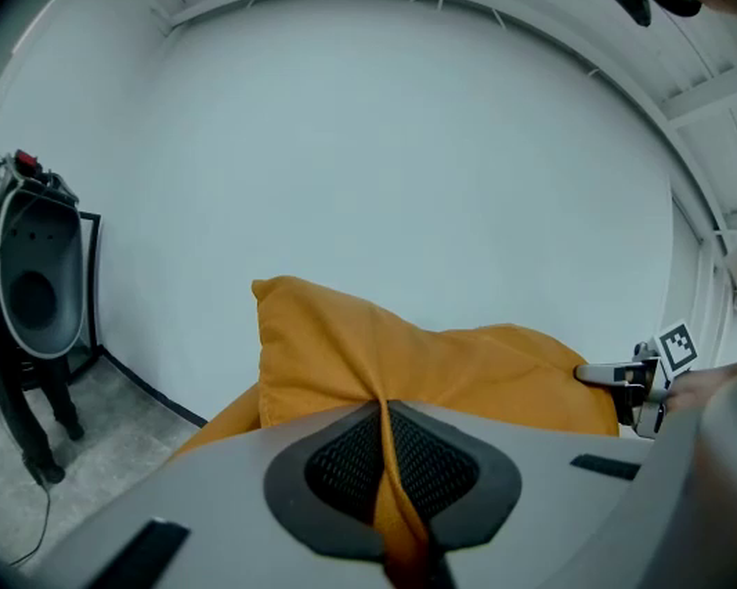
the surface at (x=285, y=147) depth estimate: 597 mm
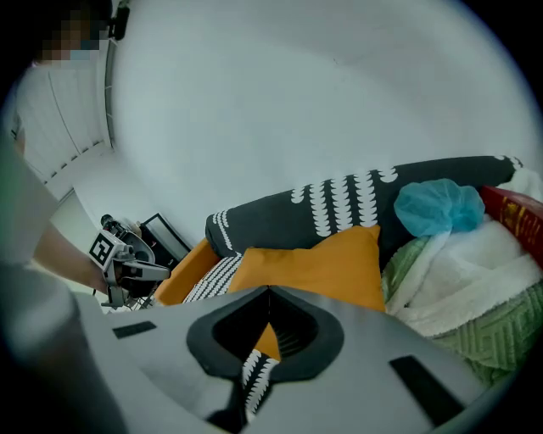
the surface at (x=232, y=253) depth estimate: 763 mm
